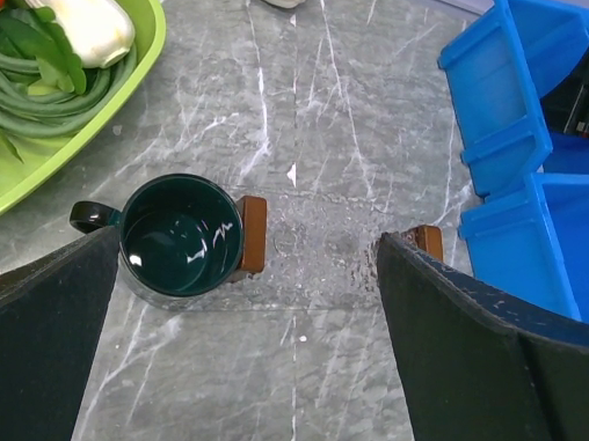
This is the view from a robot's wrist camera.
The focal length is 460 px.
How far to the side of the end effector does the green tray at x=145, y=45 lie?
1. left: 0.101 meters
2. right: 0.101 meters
1

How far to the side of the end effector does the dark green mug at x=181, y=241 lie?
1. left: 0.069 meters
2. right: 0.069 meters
1

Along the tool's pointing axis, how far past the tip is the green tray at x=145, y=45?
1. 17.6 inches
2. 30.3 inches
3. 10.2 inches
3

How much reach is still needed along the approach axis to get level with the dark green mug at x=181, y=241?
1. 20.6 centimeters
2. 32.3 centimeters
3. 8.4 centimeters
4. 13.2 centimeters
4

